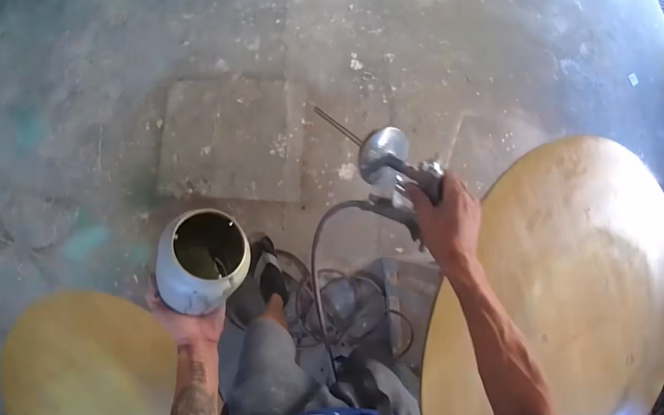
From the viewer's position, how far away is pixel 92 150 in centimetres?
116.6

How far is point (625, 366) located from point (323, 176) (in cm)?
123.0

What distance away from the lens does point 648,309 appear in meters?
0.846

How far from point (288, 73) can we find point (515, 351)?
1.157 metres

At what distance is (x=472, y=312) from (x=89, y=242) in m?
1.312

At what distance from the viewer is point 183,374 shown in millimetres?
406

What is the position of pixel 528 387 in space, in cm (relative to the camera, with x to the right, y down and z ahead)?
(21.3, 18.0, 31.4)

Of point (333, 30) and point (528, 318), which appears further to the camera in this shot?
point (333, 30)

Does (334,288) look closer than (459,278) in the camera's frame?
No

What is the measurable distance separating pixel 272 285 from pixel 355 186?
447 mm

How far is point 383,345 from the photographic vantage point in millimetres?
1226

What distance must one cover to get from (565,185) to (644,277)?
0.492 metres

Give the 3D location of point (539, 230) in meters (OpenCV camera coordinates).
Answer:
(0.495, 0.039, 0.774)

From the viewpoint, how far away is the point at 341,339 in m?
1.205

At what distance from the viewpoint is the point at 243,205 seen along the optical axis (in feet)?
3.937

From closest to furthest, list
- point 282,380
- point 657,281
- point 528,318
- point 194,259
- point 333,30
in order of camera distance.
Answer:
point 194,259 → point 282,380 → point 528,318 → point 657,281 → point 333,30

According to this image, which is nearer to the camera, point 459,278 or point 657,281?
point 459,278

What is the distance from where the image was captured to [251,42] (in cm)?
123.5

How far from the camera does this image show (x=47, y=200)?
1.130 m

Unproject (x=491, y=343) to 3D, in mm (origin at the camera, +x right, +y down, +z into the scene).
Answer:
(182, 146, 364)

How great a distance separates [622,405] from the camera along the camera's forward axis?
79.3 centimetres

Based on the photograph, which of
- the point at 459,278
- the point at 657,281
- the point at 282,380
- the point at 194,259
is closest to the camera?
the point at 459,278

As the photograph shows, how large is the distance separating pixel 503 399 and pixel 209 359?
1.233 ft
